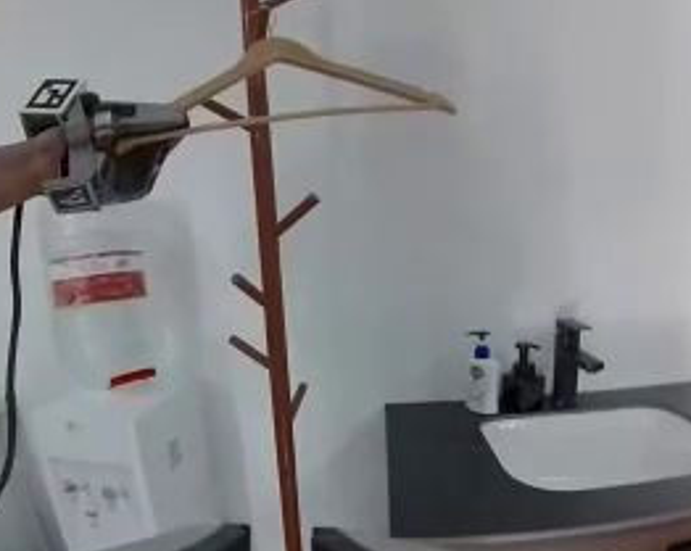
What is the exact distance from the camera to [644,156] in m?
0.808

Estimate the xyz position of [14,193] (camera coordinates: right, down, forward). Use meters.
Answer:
(-0.364, -0.104, 0.357)

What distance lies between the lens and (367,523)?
35.03 inches

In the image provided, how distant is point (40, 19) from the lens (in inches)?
35.19

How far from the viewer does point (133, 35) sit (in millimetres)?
877

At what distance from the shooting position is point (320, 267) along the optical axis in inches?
34.14

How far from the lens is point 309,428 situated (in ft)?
2.907

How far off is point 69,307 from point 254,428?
518 mm

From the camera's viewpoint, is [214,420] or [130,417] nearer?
[130,417]

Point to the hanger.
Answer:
(320, 69)

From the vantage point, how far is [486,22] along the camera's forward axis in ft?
2.690

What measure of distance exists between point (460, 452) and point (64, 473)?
0.788 m

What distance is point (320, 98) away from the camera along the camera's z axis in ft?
2.802

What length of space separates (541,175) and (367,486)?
808mm

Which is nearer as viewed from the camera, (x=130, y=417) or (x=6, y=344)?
(x=130, y=417)

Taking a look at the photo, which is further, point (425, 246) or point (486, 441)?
point (425, 246)

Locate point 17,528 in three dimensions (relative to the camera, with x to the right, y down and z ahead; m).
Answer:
(-1.038, 0.792, 0.854)

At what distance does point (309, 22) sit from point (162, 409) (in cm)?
91.2
